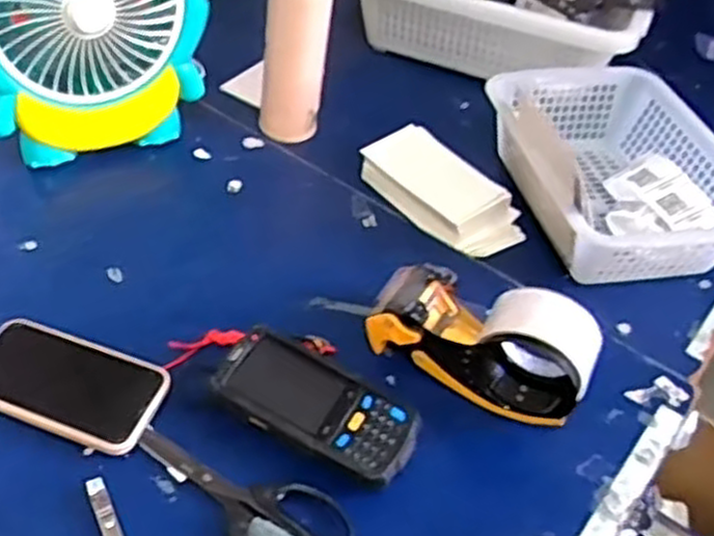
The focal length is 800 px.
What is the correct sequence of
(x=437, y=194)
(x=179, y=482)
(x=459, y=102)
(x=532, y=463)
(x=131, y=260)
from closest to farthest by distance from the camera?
1. (x=179, y=482)
2. (x=532, y=463)
3. (x=131, y=260)
4. (x=437, y=194)
5. (x=459, y=102)

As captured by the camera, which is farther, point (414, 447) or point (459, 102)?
point (459, 102)

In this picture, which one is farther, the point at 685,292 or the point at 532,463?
the point at 685,292

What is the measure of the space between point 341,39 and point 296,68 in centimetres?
21.4

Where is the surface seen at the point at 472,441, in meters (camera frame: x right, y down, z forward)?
(0.086, 0.132, 0.625)

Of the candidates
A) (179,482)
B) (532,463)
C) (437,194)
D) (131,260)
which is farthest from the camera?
(437,194)

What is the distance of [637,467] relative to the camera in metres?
0.629

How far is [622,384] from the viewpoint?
0.688 meters

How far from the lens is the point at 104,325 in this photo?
2.136 feet

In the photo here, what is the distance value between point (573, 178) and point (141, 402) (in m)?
0.411

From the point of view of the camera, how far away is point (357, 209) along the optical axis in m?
0.804

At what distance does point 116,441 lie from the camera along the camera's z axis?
0.570 m

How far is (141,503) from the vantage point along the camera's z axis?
0.548 meters

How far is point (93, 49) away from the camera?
74.5 centimetres

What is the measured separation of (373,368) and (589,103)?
444 mm

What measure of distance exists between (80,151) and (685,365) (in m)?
0.605

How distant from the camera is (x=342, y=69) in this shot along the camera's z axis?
0.999m

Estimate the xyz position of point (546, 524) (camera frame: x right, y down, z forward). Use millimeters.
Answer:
(131, 179, 585)

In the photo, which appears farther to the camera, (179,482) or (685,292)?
(685,292)

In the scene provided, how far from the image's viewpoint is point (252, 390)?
592 mm

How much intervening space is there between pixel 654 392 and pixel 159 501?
407 mm

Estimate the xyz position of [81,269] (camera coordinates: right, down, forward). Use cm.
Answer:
(-25.0, 0.1, 70.0)

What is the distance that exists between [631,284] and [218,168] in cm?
42.0
